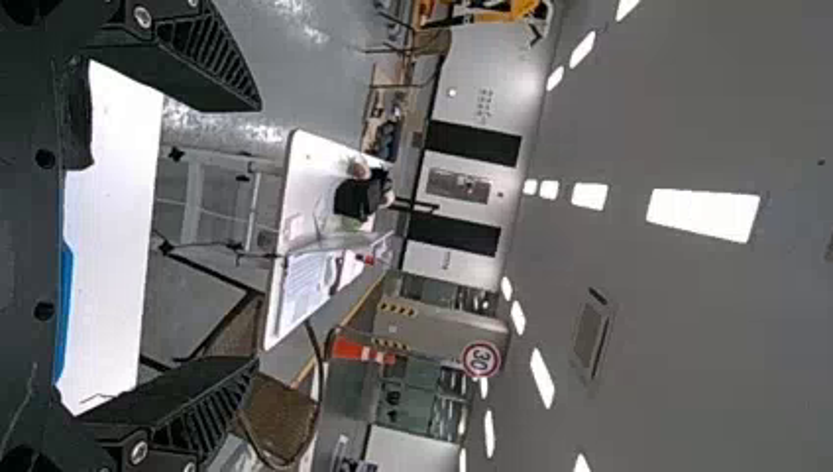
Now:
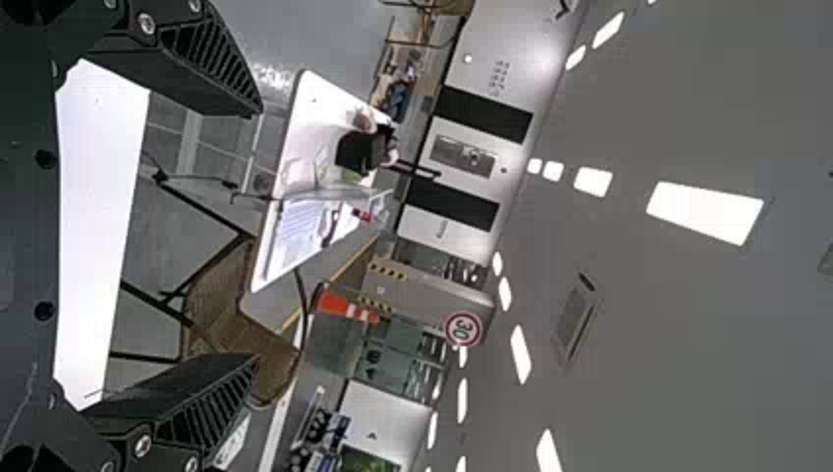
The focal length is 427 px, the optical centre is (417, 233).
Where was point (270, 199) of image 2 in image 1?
[274, 256]
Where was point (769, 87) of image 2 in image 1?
[745, 86]
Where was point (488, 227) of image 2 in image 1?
[492, 252]
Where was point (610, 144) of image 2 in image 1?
[600, 157]
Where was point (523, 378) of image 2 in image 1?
[548, 402]
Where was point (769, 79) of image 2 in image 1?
[743, 79]
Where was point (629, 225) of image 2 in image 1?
[631, 234]
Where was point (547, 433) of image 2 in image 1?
[580, 458]
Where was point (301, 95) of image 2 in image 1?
[295, 154]
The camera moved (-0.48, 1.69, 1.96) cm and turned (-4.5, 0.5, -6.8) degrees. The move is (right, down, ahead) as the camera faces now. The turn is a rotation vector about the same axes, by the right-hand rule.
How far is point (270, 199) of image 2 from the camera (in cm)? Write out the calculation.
Match in image 1: (274, 256)
Lens distortion: small
With the camera's turn undone = (274, 256) rotated by (4.5, -0.5, 6.8) degrees = (270, 205)
Shift in y = 205 - 199 = 6 px, too small to triangulate
Estimated depth ≈ 105.1 cm
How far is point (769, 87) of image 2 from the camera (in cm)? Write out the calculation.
Match in image 1: (745, 86)
Lens distortion: small
With the camera's turn undone = (745, 86) rotated by (4.5, -0.5, 6.8) degrees = (765, 90)
Shift in x = 765 - 769 = -4 px, too small to triangulate
Estimated depth ≈ 254.5 cm
